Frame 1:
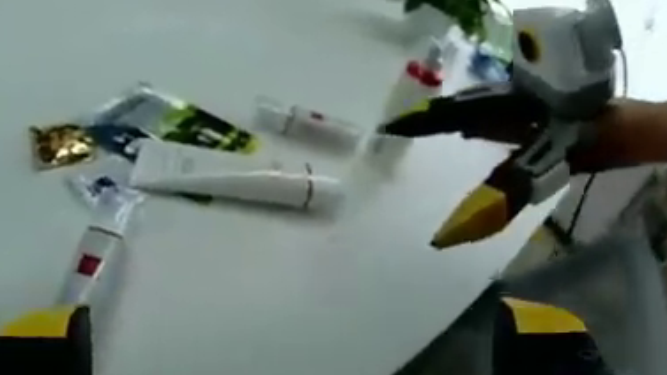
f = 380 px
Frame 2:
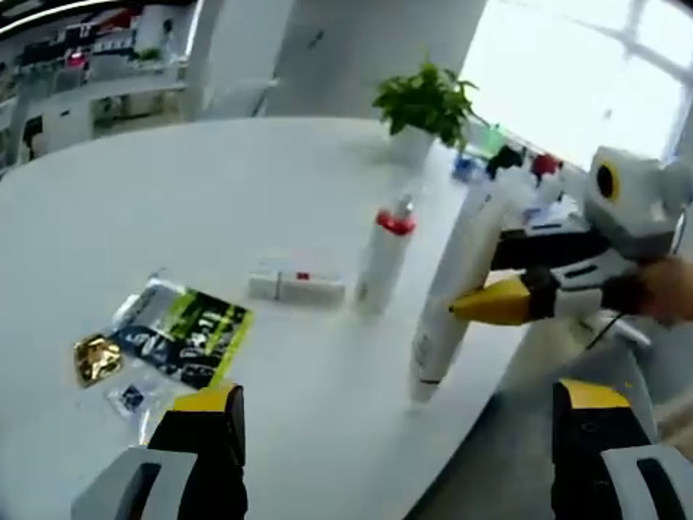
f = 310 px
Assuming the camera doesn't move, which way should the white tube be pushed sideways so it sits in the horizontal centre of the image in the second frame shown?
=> left
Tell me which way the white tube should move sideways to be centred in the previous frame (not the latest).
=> right
